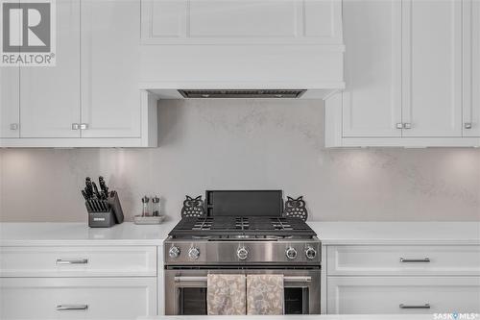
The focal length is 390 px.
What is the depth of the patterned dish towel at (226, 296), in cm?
200.2
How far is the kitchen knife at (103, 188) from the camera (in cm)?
254.1
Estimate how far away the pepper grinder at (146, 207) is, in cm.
269.1
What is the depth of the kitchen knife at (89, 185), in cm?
248.6
